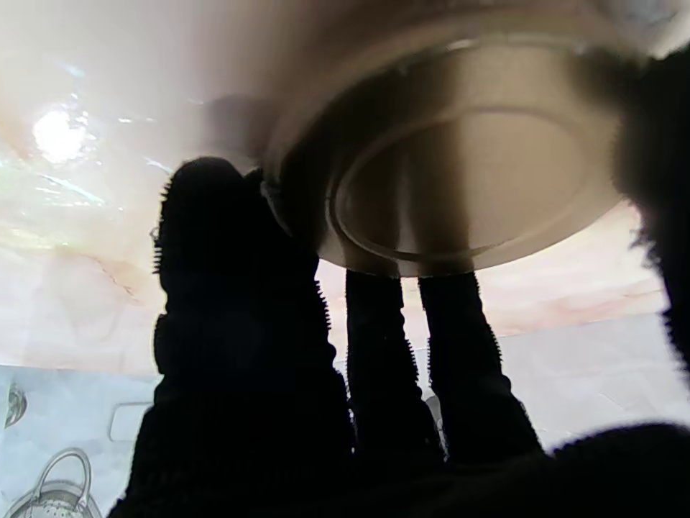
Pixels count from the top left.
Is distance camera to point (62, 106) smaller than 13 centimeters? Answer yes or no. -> yes
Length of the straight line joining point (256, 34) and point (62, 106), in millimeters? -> roughly 53 millimeters
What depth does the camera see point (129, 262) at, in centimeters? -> roughly 17.7 centimeters
